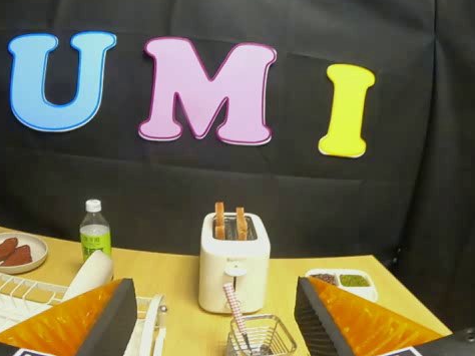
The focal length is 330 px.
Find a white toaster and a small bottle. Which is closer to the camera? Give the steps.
White toaster: at (234, 258), depth ≈ 53.0 cm
Small bottle: at (96, 236), depth ≈ 59.0 cm
Depths: 53.0 < 59.0
Answer: white toaster
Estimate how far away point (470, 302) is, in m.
0.663
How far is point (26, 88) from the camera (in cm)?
79.4
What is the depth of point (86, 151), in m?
0.841
